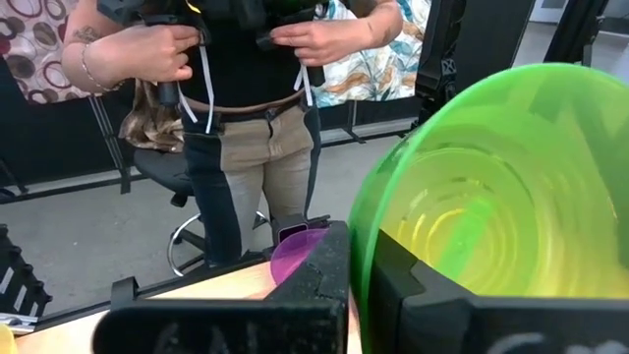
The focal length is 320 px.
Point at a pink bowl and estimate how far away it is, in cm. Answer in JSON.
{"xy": [291, 252], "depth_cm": 43.4}
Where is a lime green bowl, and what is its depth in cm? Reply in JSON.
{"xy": [494, 192], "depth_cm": 14.0}
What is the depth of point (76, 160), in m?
1.82
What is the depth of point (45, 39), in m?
1.48
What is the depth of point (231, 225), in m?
0.81
